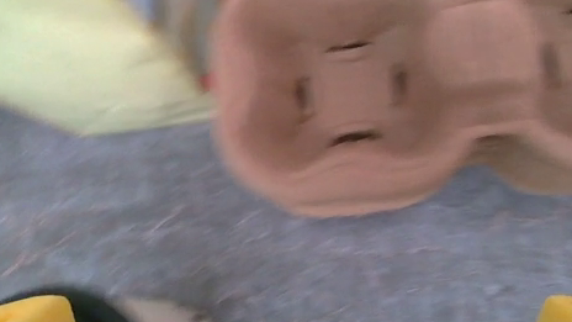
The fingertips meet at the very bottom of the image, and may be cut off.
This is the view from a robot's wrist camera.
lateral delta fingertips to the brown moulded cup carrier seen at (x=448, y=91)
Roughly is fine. It's 2 in right.
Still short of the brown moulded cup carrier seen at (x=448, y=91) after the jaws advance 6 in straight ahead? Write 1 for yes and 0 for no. 0
